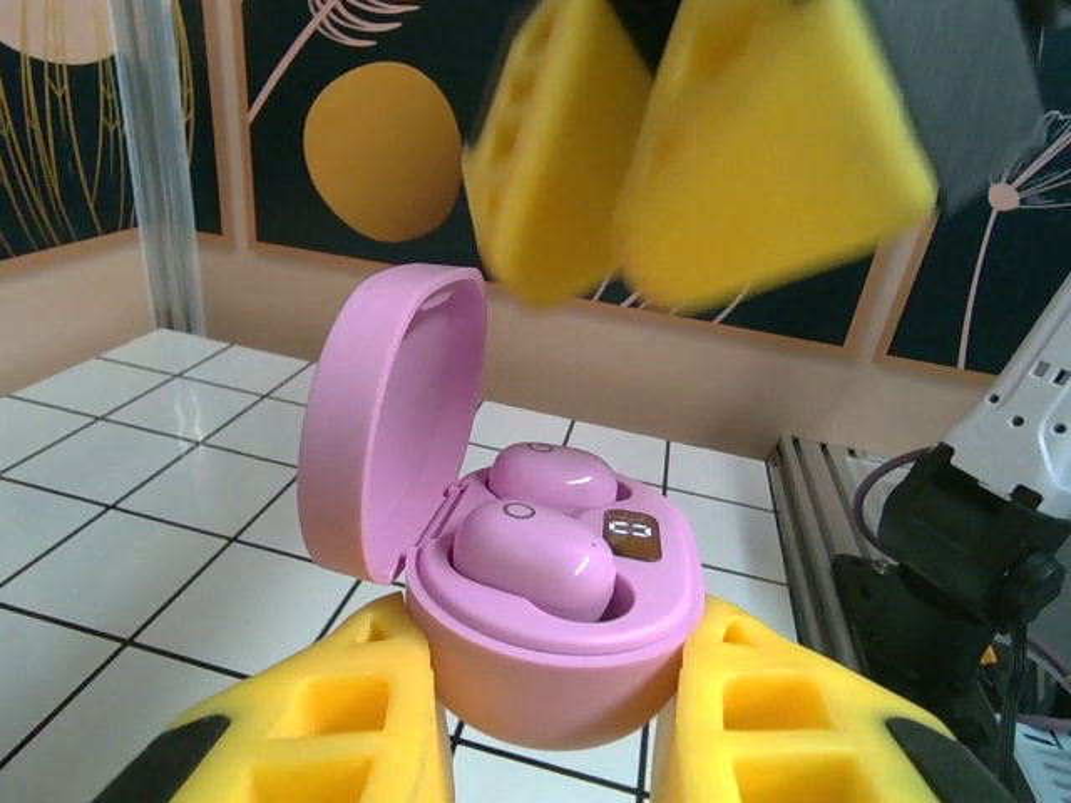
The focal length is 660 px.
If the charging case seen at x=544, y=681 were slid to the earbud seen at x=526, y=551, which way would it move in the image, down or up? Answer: up
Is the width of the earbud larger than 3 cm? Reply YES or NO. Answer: NO
